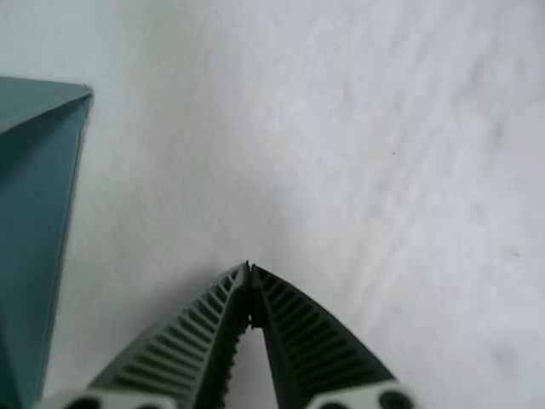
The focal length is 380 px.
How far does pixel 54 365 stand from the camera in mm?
163

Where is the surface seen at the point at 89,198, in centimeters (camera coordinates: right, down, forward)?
(-7.7, -0.2, 16.2)

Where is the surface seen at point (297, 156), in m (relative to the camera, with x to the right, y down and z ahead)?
(0.009, -0.018, 0.140)

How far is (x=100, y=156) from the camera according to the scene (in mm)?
161

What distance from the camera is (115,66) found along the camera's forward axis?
0.161 meters

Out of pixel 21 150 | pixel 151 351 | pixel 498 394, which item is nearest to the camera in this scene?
pixel 151 351

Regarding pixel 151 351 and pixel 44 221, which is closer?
pixel 151 351

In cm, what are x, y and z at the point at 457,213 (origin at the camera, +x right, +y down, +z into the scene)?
(6.0, 0.3, 12.6)

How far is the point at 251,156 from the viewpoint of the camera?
145mm

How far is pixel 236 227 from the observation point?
5.71 inches

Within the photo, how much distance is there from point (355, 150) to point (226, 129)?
5.0 centimetres

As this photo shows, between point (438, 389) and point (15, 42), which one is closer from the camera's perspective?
point (438, 389)

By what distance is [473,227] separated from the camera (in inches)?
4.91

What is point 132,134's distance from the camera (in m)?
0.158

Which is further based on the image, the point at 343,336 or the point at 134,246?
the point at 134,246

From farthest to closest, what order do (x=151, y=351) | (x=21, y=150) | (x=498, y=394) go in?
(x=21, y=150)
(x=498, y=394)
(x=151, y=351)

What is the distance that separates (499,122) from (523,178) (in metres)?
0.019

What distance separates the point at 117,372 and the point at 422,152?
0.110 metres

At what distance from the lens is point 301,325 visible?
99mm

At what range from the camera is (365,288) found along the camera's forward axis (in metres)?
0.132

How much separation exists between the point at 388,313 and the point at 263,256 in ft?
0.156

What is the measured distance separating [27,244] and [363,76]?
14.7cm

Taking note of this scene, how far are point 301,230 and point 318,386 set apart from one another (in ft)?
0.210
